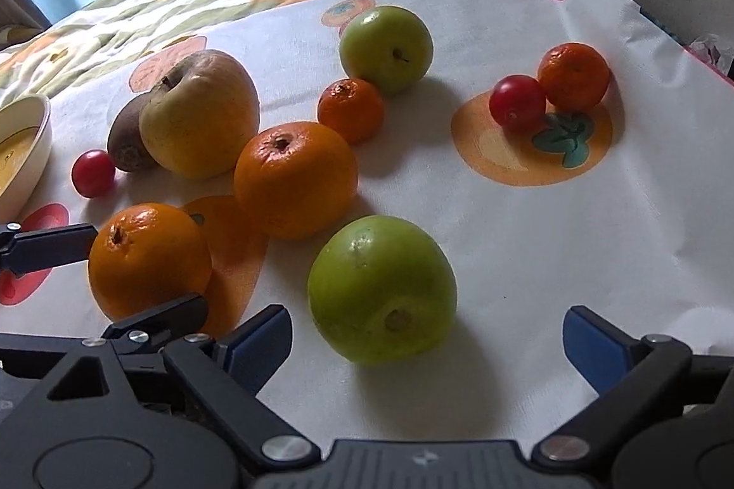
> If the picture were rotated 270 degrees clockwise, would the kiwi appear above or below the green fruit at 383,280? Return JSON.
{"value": "below"}
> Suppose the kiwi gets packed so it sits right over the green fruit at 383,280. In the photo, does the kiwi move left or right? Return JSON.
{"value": "right"}
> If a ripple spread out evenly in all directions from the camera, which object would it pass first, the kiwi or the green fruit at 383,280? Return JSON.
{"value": "the green fruit"}
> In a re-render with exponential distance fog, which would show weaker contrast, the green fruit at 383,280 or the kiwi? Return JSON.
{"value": "the kiwi"}
